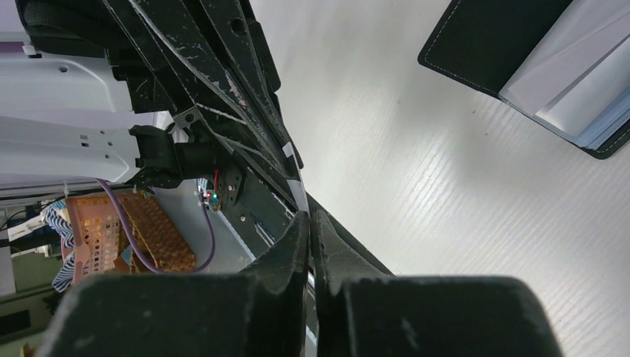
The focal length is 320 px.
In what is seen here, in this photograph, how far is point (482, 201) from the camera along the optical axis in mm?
259

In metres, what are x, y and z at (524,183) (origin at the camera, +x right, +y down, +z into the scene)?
(0.157, 0.003, 0.236)

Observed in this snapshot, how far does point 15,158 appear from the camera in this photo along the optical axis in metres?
0.339

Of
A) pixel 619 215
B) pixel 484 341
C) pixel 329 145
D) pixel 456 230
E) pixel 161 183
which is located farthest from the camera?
pixel 161 183

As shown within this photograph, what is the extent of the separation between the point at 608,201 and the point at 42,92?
421 millimetres

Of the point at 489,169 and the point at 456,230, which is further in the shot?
the point at 456,230

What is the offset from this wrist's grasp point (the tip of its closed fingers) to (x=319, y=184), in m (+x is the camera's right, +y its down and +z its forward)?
(0.009, -0.011, 0.243)

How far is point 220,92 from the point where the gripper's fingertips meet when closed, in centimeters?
7.9

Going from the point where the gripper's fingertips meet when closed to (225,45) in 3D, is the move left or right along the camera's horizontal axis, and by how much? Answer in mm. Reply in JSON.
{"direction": "left", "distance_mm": 44}

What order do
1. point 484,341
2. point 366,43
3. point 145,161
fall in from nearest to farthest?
point 484,341 → point 366,43 → point 145,161

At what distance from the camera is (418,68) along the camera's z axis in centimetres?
28.7

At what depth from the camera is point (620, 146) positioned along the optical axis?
19.5 cm

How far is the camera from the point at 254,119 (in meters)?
0.168

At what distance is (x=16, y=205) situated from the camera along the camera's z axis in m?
0.757

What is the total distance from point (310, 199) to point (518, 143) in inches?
9.37

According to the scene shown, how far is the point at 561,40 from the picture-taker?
7.68 inches

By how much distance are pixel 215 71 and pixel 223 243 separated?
46.0 cm

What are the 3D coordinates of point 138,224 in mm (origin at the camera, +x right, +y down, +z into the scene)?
(-381, 97, 696)

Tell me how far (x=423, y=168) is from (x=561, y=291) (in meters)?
0.135

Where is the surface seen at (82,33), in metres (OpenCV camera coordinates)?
(-0.158, -0.100, 0.219)

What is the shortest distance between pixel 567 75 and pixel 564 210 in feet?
0.299

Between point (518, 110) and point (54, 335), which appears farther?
point (518, 110)

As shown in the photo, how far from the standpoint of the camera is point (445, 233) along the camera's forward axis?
11.17 inches

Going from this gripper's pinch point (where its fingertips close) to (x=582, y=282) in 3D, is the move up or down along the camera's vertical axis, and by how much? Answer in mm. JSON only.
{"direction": "down", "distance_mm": 53}

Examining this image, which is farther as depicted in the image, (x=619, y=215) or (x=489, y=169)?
(x=489, y=169)

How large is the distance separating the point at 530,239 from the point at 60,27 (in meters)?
0.358

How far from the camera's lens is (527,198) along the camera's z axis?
0.774 ft
